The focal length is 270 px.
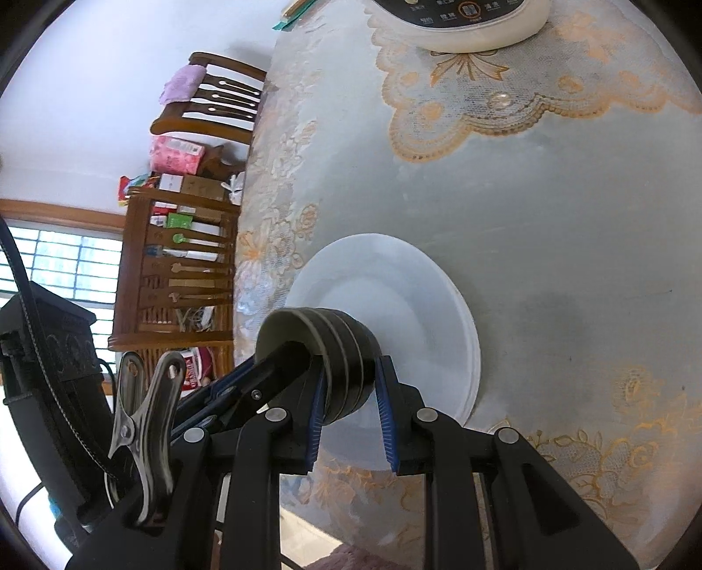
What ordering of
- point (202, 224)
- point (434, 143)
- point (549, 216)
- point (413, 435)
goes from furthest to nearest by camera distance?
point (202, 224) → point (434, 143) → point (549, 216) → point (413, 435)

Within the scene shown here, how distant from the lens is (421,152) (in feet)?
0.554

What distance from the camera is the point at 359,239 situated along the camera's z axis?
162 millimetres

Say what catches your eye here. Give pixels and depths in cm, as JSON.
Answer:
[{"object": "wooden chair", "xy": [175, 262], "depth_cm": 55.6}, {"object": "bowl", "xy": [346, 337], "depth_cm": 12.1}]

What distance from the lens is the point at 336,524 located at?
0.620 feet

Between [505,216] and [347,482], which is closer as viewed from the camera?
[505,216]

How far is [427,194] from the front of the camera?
6.49 inches

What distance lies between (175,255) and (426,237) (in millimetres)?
662

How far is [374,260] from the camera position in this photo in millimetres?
157

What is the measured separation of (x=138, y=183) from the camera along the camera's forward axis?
1141 mm

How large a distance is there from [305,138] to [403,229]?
18.5cm

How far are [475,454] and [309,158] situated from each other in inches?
11.10

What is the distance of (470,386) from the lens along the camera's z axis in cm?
11.8

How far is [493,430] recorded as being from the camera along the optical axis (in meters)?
0.123

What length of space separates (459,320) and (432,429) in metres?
0.062

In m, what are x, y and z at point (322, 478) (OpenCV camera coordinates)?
(-0.027, 0.169, 0.205)

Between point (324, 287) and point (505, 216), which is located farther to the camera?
point (324, 287)

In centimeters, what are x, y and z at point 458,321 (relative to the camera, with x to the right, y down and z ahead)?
(5.0, 1.3, 12.0)
